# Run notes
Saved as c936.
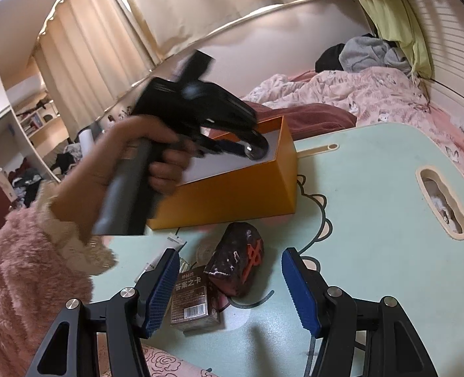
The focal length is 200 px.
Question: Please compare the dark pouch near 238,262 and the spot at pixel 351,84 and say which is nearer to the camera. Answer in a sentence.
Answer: The nearer to the camera, of the dark pouch near 238,262 and the spot at pixel 351,84, is the dark pouch near 238,262.

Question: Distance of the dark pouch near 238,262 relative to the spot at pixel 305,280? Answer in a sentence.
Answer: The dark pouch near 238,262 lies at a distance from the spot at pixel 305,280 of about 7.7 cm.

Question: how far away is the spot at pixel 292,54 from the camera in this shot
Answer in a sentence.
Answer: The spot at pixel 292,54 is at a depth of 105.5 cm.

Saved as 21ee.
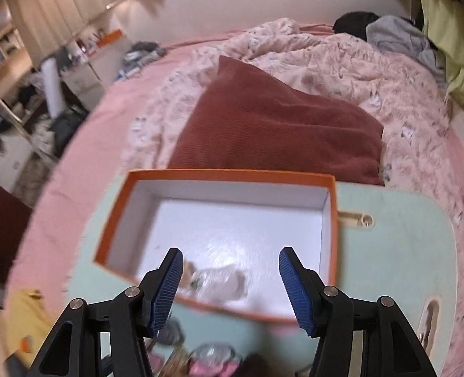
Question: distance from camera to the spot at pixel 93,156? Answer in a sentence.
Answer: From where the picture was taken, the spot at pixel 93,156 is about 68.5 cm away.

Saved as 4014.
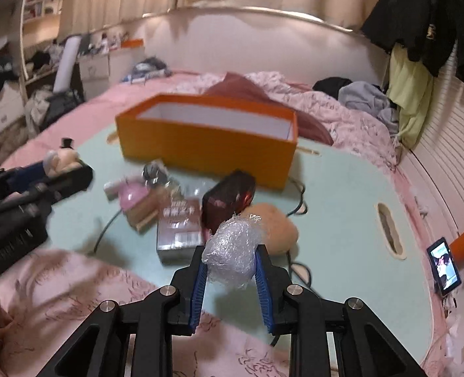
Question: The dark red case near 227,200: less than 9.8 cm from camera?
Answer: no

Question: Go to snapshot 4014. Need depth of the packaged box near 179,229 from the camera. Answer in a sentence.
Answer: From the lens, the packaged box near 179,229 is about 16.3 cm away.

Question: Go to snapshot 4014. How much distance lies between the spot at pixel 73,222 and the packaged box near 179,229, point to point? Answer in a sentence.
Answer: A string stretched from the spot at pixel 73,222 to the packaged box near 179,229 would measure 13.5 cm.

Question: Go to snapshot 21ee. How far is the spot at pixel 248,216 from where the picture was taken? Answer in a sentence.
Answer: Looking through the camera, the spot at pixel 248,216 is about 23.8 cm away.

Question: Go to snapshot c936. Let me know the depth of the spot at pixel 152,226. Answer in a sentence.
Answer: The photo places the spot at pixel 152,226 at a depth of 30.7 cm.

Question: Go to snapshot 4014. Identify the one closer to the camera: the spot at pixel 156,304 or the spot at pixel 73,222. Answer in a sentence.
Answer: Checking the spot at pixel 156,304 against the spot at pixel 73,222, the one with less depth is the spot at pixel 156,304.

